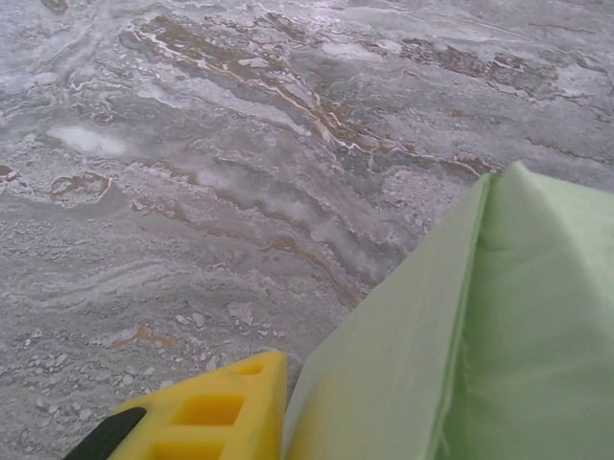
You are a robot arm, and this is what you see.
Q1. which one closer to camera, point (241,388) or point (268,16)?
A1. Point (241,388).

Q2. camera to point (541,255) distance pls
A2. 8.9 centimetres.

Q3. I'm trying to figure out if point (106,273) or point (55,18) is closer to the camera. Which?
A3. Point (106,273).

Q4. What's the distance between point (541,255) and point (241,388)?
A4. 7.5 centimetres.

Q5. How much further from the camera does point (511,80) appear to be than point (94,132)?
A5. 8.6 centimetres.

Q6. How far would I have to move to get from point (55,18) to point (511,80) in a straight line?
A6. 27.8 centimetres.

